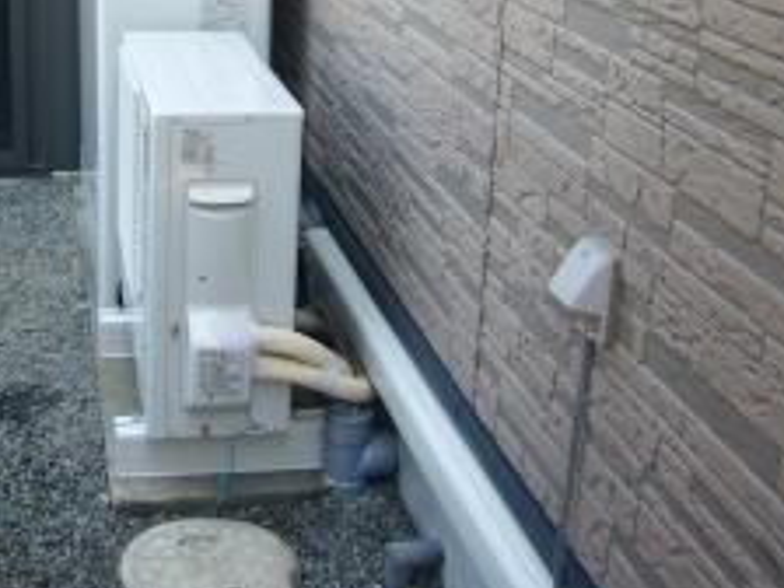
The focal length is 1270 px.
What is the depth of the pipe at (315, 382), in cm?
261.6
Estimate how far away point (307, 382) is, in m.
2.569
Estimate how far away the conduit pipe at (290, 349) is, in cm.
259.4
